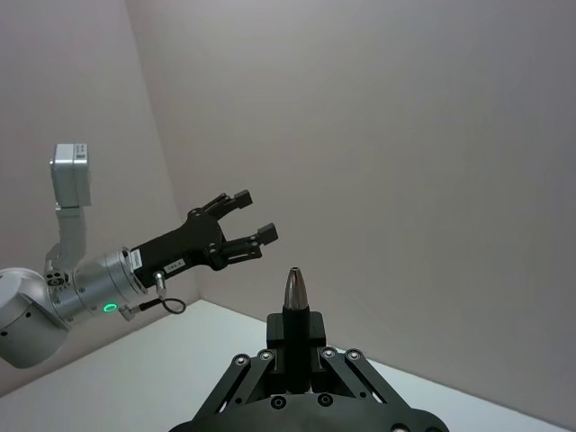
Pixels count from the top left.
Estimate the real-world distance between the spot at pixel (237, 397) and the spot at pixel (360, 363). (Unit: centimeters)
It's about 4 cm.
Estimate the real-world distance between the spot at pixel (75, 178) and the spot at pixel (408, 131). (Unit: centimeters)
It's about 37 cm.
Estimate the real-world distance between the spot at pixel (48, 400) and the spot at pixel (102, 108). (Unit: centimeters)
It's about 63 cm.
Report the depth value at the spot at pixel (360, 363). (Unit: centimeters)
Depth: 12 cm.
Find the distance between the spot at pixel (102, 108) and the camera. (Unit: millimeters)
About 786 mm from the camera.
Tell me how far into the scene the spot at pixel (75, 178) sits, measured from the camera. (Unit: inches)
It's about 11 in away.
